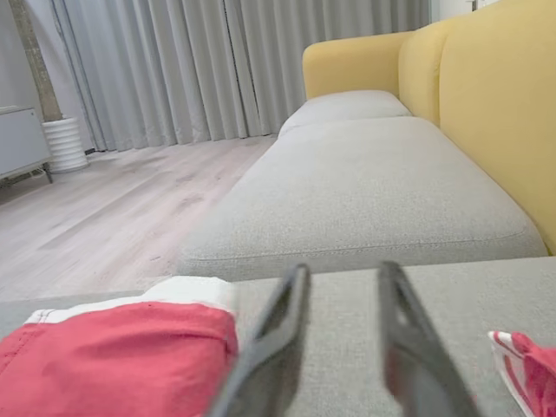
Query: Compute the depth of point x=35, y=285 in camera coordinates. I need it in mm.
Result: I'd estimate 1475 mm.
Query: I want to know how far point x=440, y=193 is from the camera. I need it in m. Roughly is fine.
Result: The depth is 0.66 m.
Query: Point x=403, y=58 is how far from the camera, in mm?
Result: Around 2338 mm.
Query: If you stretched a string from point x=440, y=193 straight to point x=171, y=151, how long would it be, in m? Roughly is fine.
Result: That's roughly 3.16 m.
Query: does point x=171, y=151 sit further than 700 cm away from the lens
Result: No.
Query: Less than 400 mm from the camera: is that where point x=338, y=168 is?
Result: No.
